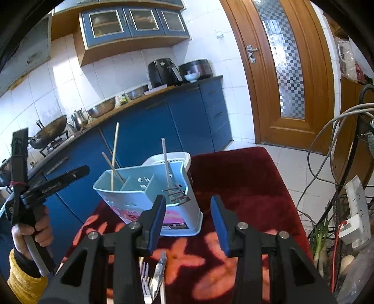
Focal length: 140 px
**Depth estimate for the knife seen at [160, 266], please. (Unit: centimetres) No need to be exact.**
Roughly 20 centimetres from the viewpoint.

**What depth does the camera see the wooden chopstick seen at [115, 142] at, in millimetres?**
I'd say 294 millimetres.

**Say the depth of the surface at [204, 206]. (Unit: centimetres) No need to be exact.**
Approximately 32 centimetres.

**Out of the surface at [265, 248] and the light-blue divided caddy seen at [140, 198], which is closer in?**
The surface at [265, 248] sits closer.

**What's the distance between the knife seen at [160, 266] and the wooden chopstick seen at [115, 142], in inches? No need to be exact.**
Close to 11 inches.

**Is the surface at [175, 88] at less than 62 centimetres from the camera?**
no

